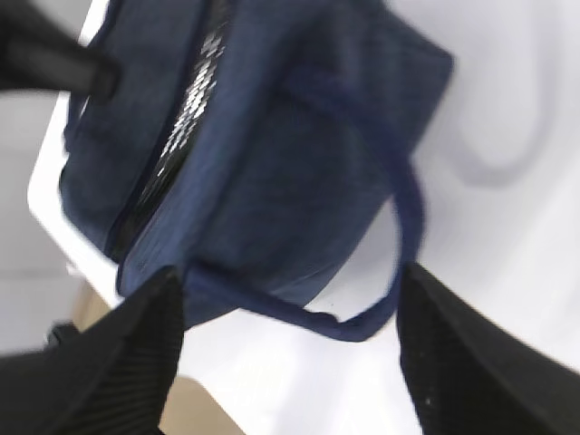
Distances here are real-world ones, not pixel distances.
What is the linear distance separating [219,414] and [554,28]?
1.352ft

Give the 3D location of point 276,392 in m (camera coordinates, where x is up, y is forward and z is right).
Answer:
(-0.159, 0.370, -0.013)

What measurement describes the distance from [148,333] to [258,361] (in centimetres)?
31.4

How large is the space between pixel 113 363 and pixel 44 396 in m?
0.01

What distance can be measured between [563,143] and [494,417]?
30.4 centimetres

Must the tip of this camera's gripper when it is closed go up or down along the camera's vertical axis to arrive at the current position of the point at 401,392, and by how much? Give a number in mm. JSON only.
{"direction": "down", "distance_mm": 113}

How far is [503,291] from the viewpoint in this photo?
308 millimetres

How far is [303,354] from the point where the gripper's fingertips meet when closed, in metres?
0.27

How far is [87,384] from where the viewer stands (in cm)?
6.7

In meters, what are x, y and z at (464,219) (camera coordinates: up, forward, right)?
(-0.014, 0.333, 0.128)

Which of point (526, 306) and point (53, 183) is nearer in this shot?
point (526, 306)

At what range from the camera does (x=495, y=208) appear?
1.066ft

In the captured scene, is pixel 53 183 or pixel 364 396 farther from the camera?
pixel 53 183

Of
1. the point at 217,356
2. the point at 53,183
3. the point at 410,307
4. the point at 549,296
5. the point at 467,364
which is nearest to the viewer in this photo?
the point at 467,364

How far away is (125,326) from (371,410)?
0.29m

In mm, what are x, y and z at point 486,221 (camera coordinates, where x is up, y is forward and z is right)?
(-15, 326, 141)

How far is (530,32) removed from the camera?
0.35 metres

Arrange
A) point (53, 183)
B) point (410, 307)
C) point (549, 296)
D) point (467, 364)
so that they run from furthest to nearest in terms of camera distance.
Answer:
point (53, 183), point (549, 296), point (410, 307), point (467, 364)

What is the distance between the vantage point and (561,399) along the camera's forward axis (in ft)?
0.21

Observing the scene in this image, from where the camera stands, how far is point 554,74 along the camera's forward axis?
0.33 m

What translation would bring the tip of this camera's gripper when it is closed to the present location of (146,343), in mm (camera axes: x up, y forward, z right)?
(-3, -30, -28)

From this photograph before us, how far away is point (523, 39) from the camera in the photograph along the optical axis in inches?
13.70

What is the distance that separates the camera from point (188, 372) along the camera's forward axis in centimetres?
41.7

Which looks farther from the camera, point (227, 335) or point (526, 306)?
point (227, 335)

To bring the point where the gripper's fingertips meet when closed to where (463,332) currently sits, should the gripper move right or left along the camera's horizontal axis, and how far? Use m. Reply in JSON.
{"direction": "right", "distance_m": 0.033}

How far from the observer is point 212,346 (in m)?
0.41

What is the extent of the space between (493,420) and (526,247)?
0.27 meters
